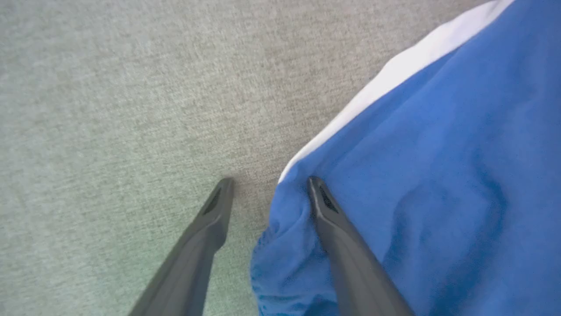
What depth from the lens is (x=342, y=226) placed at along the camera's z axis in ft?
0.24

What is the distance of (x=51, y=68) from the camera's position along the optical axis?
0.09 m

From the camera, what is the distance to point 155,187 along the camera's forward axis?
0.09 meters

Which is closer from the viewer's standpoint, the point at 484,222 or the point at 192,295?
the point at 192,295

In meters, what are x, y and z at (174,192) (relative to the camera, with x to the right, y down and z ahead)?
(-0.044, 0.017, 0.093)

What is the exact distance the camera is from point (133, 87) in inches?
3.60

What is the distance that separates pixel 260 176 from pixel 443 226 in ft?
0.29

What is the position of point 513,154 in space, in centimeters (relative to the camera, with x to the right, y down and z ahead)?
(11.0, 0.1, 9.7)

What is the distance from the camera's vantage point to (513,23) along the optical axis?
0.315 ft

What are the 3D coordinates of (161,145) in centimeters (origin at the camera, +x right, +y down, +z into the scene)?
(-4.9, -0.3, 9.2)

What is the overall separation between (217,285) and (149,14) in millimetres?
124

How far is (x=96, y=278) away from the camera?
9.2 centimetres

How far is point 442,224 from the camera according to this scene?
10.0 centimetres

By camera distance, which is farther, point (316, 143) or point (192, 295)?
point (316, 143)

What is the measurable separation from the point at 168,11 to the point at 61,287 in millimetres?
131

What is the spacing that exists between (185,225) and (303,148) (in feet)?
0.20

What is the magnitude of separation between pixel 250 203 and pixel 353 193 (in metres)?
0.05

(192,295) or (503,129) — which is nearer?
(192,295)

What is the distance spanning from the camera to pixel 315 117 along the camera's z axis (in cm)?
9.8

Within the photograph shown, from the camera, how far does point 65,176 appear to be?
0.293 feet

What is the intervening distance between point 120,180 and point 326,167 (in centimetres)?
8.9
